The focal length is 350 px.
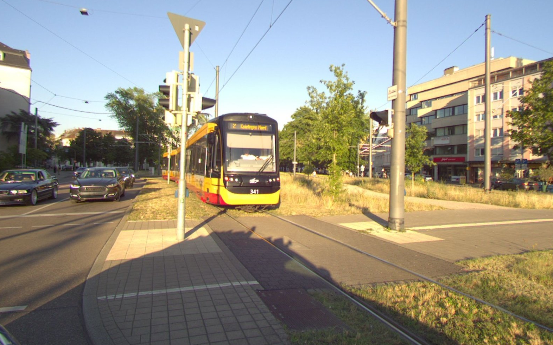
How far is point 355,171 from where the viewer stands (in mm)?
74340

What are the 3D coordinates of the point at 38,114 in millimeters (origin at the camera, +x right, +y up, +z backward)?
(-42550, 10060, -62083)

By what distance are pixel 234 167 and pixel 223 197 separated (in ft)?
3.39

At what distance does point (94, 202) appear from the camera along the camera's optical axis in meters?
15.0

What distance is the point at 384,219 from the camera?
10765 mm

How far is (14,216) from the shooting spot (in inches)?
428

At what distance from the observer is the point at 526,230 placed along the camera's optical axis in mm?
8635

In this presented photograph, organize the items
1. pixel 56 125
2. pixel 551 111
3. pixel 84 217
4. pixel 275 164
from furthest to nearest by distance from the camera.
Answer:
pixel 56 125 > pixel 551 111 > pixel 275 164 > pixel 84 217

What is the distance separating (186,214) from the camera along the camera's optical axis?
36.3 feet

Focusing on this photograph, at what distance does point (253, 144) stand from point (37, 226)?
6.49 meters

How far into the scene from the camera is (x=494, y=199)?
16.4 m

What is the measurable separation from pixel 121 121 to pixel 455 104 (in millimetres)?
72324

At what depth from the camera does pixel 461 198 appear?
58.7 feet

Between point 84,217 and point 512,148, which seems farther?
point 512,148

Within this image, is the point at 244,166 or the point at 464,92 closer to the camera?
the point at 244,166

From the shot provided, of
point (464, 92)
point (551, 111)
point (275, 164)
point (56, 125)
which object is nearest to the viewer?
point (275, 164)

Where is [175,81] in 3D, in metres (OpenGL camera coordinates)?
(-2.08, 1.83, -7.14)

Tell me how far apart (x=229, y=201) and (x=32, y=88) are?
78.6m

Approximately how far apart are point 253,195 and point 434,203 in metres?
8.69

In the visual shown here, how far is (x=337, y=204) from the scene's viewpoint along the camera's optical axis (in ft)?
44.2

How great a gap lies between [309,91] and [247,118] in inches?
141

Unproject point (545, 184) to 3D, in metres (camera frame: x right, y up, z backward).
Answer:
(29.78, -1.27, -39.12)

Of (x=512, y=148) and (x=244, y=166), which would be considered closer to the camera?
(x=244, y=166)
